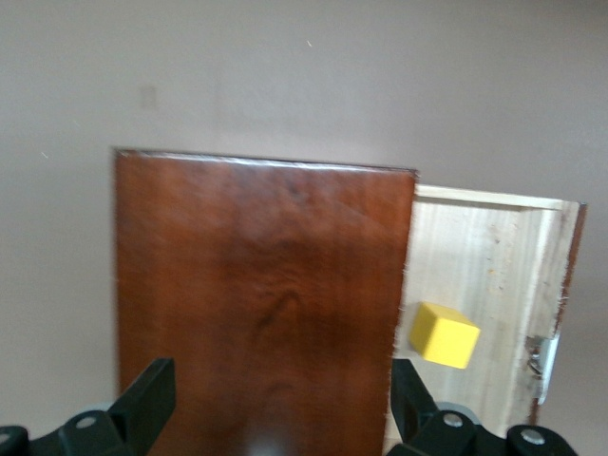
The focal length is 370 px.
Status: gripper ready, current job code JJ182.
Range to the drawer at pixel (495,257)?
42.1 cm
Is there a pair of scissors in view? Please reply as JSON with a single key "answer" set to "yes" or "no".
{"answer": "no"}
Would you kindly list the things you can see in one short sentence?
I can see a brown wooden cabinet, an open drawer with a yellow block inside, and two black gripper fingers against a plain grey surface.
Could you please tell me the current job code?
The current job code is JJ182.
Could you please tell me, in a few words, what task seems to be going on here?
Possibly handling an object in a drawer
